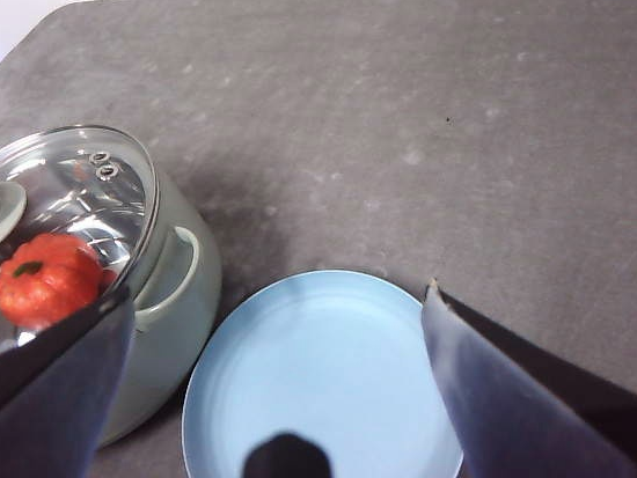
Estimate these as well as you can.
Relative to the gripper, how far over to the left or right is the plate seen at (322, 375)? -> right: 0.033 metres
Work out how far the plate seen at (322, 375) is from the camera's viewpoint. -> 0.391 metres
